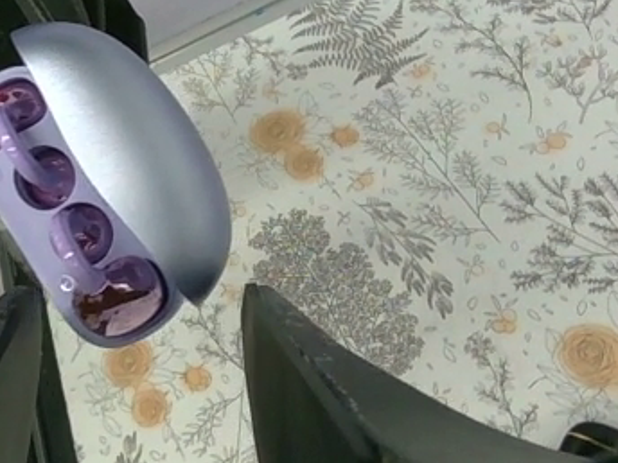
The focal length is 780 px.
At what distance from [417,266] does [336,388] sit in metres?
0.470

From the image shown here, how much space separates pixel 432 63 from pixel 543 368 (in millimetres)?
257

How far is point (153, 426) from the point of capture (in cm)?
53.6

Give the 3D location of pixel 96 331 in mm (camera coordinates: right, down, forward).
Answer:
(-43, 20, 154)

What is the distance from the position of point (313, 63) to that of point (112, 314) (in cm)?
54.2

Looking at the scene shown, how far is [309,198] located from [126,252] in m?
0.456

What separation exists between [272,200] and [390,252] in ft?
0.333

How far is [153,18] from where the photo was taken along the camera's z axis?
0.762 metres

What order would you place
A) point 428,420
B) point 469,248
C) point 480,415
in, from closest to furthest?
point 428,420, point 480,415, point 469,248

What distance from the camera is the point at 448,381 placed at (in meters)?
0.517

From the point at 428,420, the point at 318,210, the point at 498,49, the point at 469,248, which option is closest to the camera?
the point at 428,420

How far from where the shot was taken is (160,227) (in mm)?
134

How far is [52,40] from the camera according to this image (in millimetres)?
132

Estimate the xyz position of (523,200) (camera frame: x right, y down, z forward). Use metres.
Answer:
(0.142, -0.022, 0.571)

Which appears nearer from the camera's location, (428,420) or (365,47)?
(428,420)

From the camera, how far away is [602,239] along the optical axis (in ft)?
1.790

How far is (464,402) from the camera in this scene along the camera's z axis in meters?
0.509

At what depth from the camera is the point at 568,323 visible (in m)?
0.523

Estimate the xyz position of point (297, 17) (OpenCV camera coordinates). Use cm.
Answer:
(-1.2, -19.2, 70.2)

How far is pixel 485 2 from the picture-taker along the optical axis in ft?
2.180

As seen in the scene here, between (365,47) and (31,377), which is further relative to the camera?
(365,47)

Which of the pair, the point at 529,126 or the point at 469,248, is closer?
the point at 469,248

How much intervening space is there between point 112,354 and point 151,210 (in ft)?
1.517
